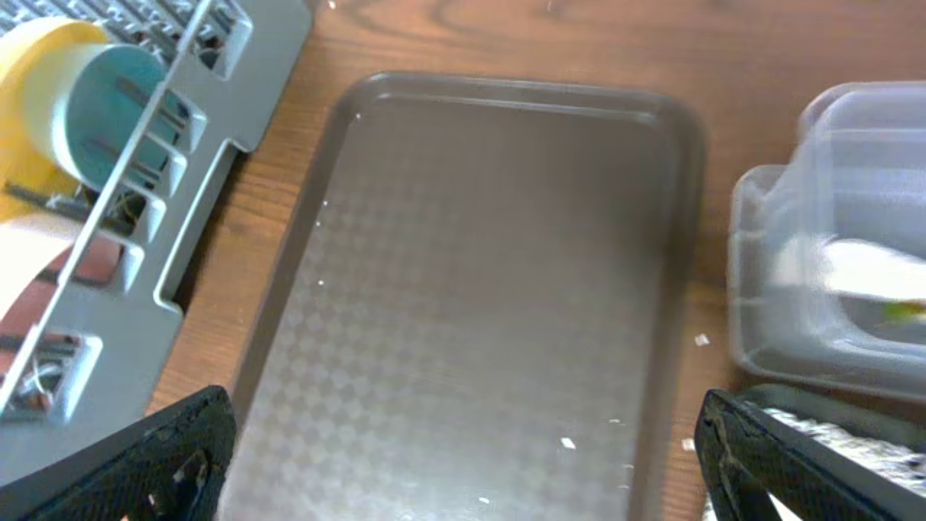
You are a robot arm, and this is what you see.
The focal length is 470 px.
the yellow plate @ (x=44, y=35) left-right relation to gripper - left
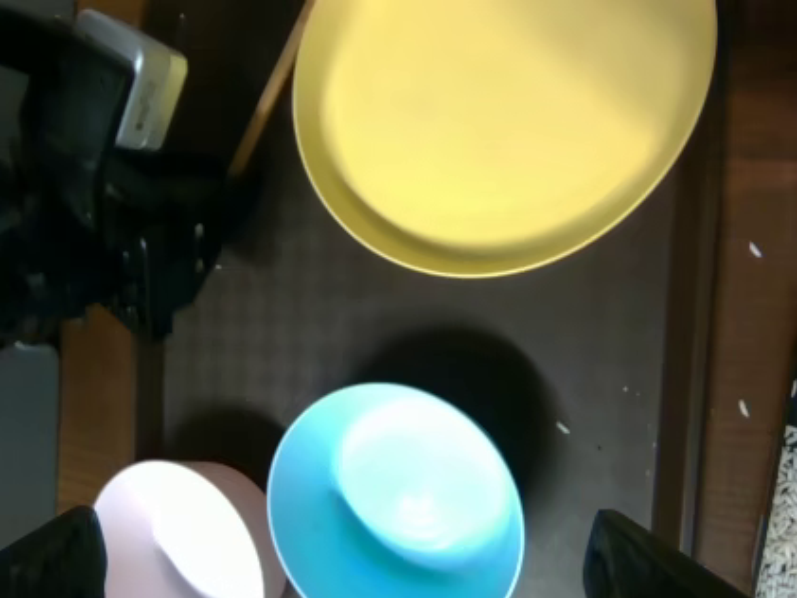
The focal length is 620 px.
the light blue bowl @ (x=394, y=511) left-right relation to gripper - right
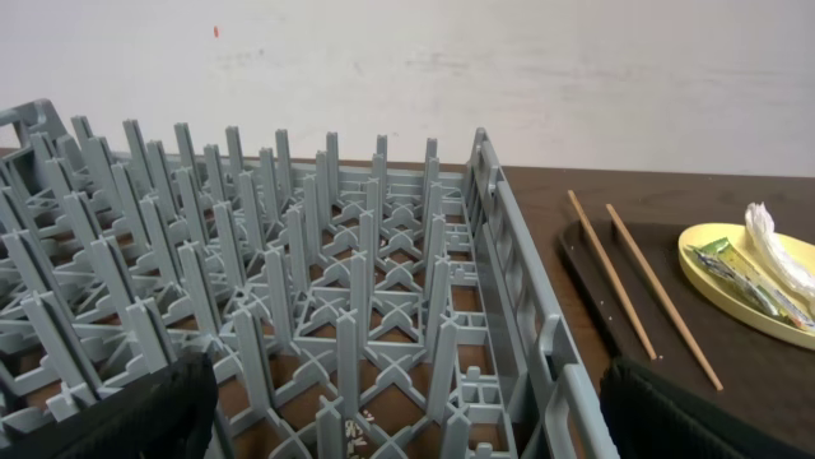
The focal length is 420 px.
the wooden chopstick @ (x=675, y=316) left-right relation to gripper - right
